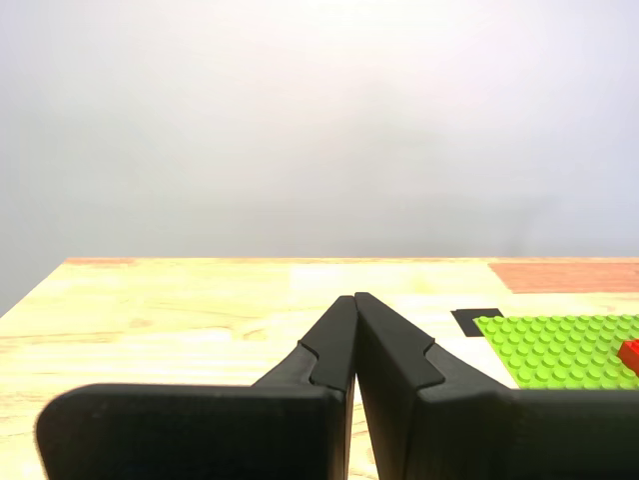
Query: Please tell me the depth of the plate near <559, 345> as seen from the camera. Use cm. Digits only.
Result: 37.9
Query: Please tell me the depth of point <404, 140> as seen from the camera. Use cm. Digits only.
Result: 99.4
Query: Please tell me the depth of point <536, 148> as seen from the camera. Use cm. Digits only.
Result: 102.3
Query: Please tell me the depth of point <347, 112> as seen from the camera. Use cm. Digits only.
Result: 95.5
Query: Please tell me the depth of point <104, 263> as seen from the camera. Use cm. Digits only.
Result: 50.3
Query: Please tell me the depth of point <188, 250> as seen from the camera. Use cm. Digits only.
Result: 108.0
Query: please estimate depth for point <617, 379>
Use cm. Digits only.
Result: 34.0
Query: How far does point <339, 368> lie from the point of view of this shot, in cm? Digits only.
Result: 6.4
